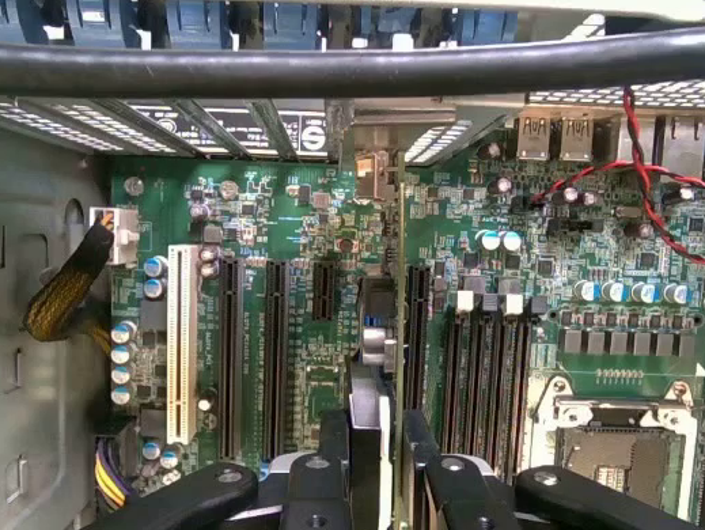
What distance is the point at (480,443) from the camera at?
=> 0.242 metres
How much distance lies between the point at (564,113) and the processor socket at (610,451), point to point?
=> 0.152 metres
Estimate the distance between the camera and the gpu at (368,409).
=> 0.138 metres
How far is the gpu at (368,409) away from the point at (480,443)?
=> 0.125 metres
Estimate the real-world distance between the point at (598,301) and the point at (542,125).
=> 0.083 metres
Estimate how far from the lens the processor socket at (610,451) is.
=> 0.245 metres
